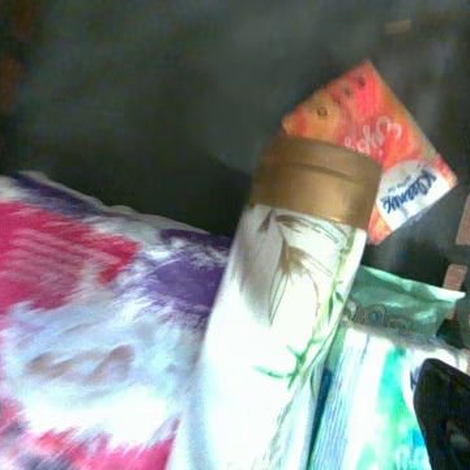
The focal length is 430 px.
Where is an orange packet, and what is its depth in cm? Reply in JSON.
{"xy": [354, 116], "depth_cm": 19.6}
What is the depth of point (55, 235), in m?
0.165
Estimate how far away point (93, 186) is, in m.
0.216
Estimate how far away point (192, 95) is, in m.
0.218
